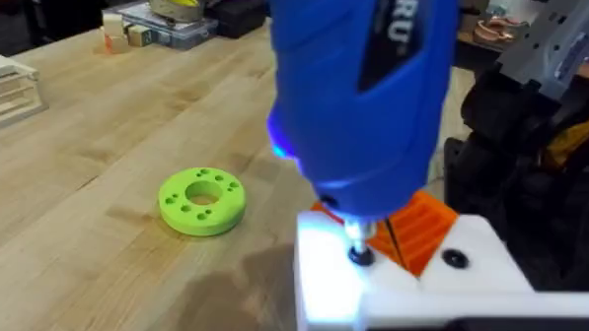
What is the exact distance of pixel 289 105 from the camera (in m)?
0.11

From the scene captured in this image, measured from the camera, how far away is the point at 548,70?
0.39 m

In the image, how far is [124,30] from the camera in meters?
0.66

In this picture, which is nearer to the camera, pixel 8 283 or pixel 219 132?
pixel 8 283

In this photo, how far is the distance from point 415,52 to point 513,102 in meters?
0.38

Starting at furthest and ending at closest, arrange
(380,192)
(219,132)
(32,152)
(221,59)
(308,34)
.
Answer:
1. (221,59)
2. (219,132)
3. (32,152)
4. (380,192)
5. (308,34)

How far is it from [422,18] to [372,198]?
0.06 meters

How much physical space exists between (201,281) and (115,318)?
7.1 centimetres

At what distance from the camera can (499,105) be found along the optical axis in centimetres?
41.9

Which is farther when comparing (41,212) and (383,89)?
(41,212)

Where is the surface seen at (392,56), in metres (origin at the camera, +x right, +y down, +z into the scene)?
(0.026, -0.029, 0.096)

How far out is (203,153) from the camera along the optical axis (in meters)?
0.45

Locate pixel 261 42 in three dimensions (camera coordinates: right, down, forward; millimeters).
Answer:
(-73, -274, 801)

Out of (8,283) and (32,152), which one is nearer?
(8,283)

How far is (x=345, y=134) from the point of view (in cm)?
10.7

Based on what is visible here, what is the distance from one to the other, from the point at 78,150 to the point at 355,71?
41.9 cm

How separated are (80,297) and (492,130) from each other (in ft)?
1.48

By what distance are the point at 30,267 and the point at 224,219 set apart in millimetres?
165

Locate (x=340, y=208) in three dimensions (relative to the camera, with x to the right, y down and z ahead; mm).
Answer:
(17, 16, 130)

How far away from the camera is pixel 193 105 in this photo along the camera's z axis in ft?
1.77

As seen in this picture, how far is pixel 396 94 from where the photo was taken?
100 mm

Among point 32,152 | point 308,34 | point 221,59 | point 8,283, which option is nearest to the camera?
point 308,34

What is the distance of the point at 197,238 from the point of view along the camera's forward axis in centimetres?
34.5
